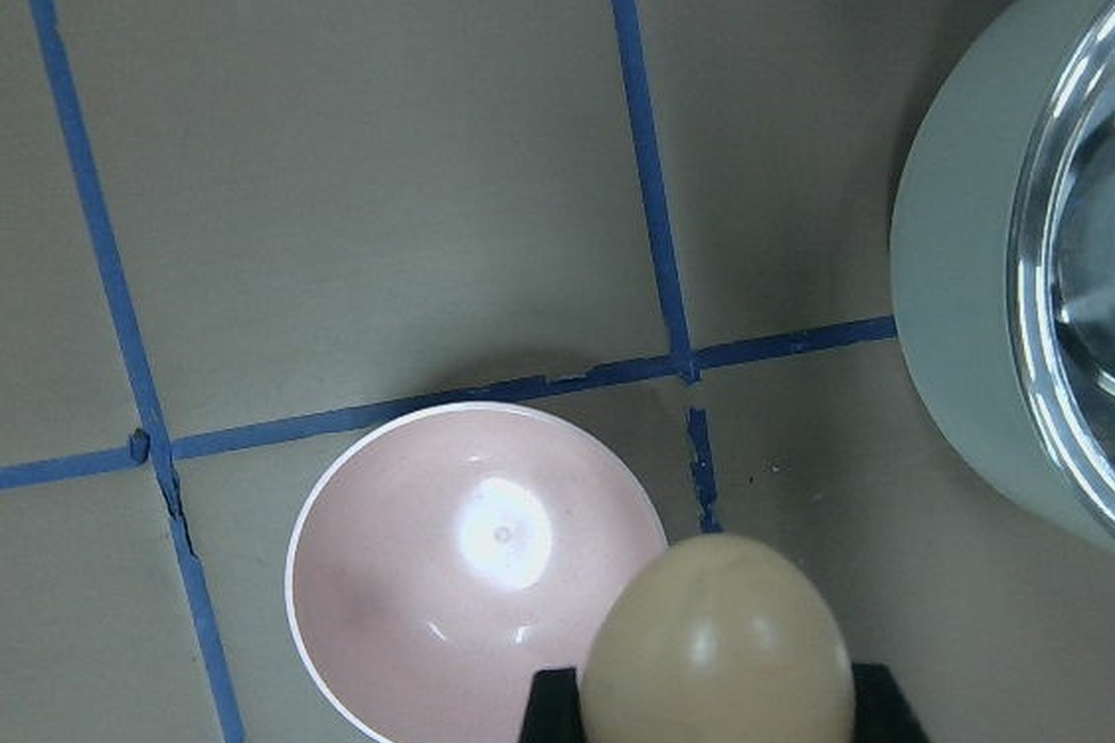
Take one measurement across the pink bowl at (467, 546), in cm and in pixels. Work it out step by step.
Actual size ≈ 14.6 cm
Edges: (346, 716), (559, 419)
Size in pixels = sqrt((559 - 346)^2 + (716 - 419)^2) = 365 px
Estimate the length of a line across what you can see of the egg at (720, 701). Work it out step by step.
Actual size ≈ 4.3 cm
Edges: (582, 701), (853, 701)
Size in pixels = 853 - 582 = 271 px
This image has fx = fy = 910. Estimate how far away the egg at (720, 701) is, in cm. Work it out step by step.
Depth = focal length * actual size / size in pixels = 910 * 4.3 / 271 = 14.4 cm
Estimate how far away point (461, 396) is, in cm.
40.5
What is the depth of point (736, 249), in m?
0.398
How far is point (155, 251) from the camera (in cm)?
39.0
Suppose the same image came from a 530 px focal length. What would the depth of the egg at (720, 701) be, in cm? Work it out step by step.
Depth = focal length * actual size / size in pixels = 530 * 4.3 / 271 = 8.4 cm
